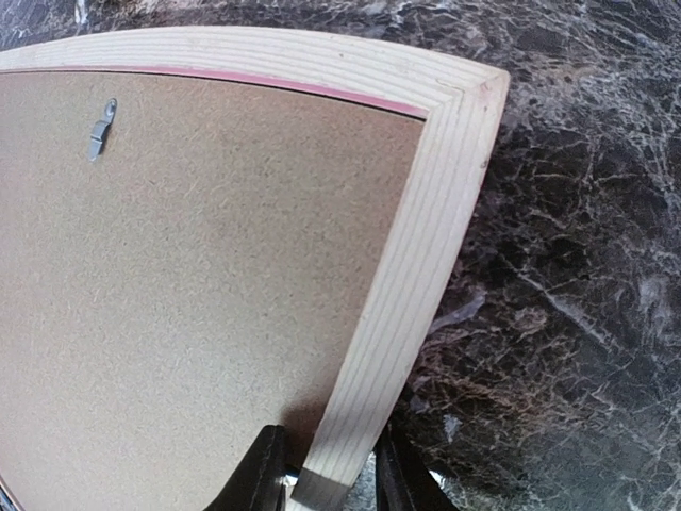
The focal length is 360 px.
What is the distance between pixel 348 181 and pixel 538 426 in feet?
0.277

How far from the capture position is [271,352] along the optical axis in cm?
9.8

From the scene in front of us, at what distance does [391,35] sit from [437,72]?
0.086 feet

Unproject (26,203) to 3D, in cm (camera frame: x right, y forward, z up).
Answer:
(-15.9, 14.2, 2.7)

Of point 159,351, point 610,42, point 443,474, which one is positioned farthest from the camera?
point 159,351

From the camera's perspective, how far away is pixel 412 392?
0.308 feet

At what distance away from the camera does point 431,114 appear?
73 millimetres

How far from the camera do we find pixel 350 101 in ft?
0.287

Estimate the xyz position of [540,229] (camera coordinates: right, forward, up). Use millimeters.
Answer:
(51, 80, 7)

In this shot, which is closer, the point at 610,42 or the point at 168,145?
the point at 610,42

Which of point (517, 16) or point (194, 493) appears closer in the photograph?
point (517, 16)

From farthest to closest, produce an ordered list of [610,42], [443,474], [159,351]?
[159,351] > [443,474] > [610,42]

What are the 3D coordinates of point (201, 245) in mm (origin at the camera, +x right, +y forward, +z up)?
(-38, 104, 3)

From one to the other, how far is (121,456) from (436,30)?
0.653ft

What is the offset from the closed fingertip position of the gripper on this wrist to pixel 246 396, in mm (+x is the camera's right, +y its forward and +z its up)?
(-26, 8, 10)

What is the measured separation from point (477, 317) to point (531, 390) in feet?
0.085

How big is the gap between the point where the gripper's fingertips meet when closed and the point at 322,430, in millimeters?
12

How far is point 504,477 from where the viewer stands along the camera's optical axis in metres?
0.085

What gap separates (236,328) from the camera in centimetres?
10.1

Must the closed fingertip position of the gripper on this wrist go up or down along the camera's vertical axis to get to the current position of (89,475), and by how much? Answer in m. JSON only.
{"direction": "down", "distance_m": 0.066}

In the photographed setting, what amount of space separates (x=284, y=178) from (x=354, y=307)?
0.038m

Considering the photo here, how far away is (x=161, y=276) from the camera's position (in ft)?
0.361

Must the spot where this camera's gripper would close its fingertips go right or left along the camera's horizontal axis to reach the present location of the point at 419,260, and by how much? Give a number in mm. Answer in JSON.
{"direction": "right", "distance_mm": 18}

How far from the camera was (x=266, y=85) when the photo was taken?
0.095 m

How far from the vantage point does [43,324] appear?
0.463 feet

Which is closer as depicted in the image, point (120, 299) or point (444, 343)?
point (444, 343)

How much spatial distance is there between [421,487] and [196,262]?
0.085m
